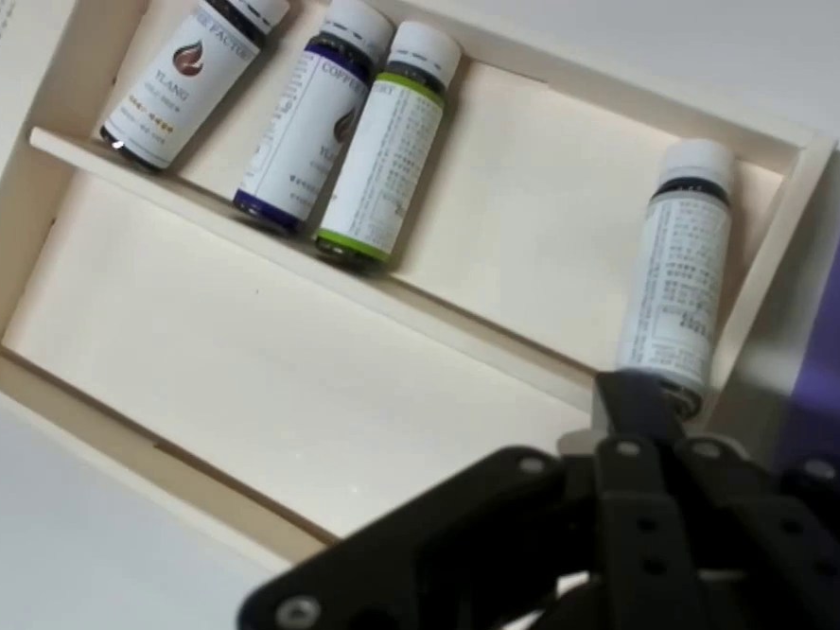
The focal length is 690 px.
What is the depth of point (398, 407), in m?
0.232
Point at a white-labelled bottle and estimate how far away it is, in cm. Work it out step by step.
Location: (680, 275)
Edge pixels: (639, 259), (724, 276)
Apparent size = √((724 − 639)² + (276 − 259)²) = 87 px
Actual size ≈ 2.3 cm
Depth = focal length × actual size / apparent size = 690 × 2.3 / 87 = 18.2 cm
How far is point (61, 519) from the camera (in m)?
0.260
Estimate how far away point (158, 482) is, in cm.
22.4
